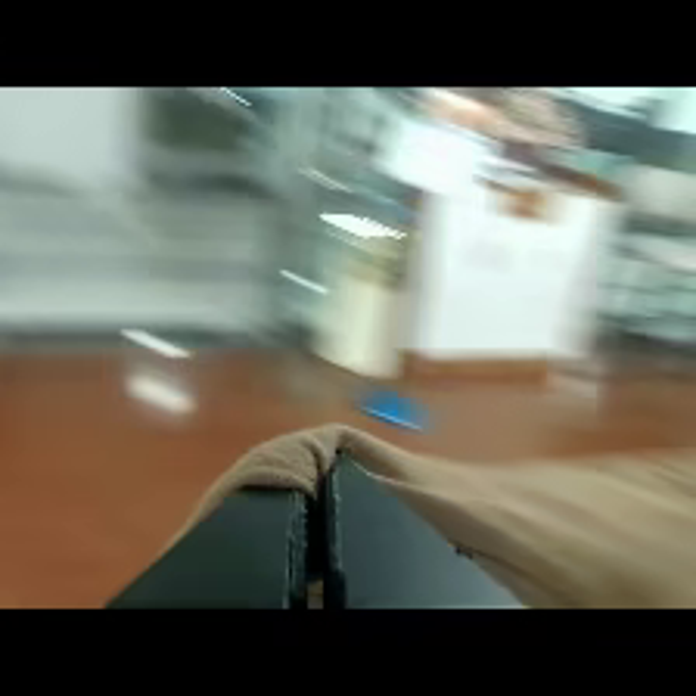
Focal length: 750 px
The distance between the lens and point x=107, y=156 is 78 cm.
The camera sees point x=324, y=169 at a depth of 83 cm.
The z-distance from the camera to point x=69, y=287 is 83 cm.
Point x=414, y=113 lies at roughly 82 cm from the camera.
